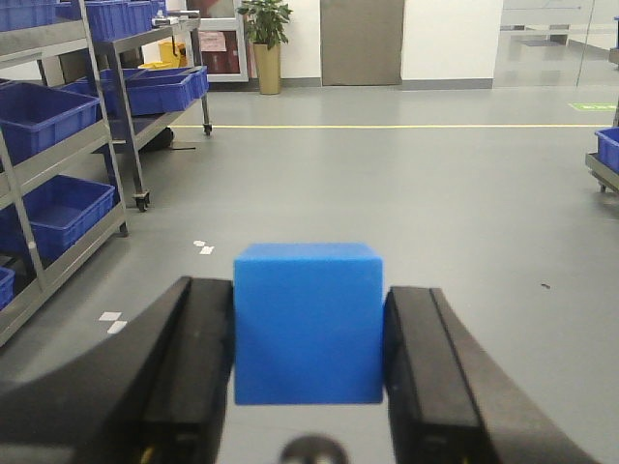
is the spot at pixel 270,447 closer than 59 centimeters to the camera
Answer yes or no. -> no
